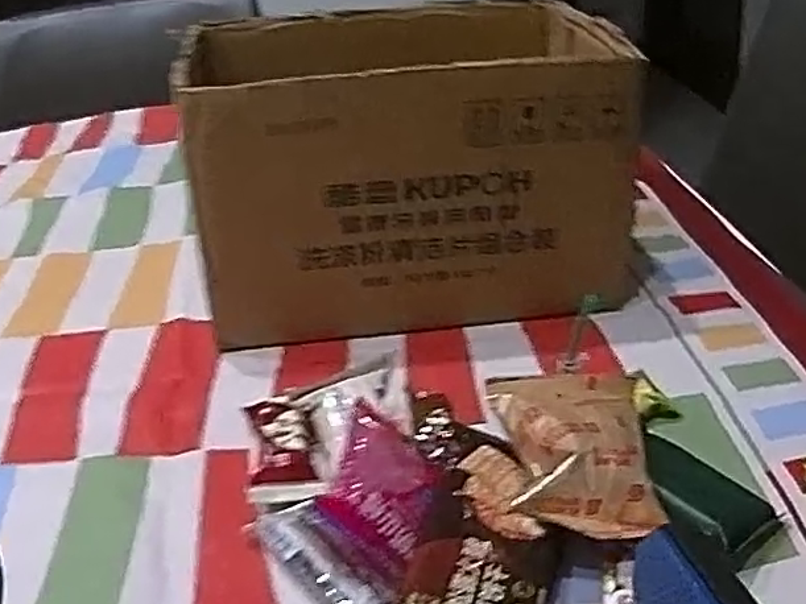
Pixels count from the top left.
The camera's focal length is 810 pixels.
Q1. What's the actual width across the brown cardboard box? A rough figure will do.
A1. 222 mm

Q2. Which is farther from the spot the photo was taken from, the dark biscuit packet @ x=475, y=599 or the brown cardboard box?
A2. the brown cardboard box

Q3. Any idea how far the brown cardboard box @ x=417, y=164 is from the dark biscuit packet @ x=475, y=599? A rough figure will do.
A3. 207 mm

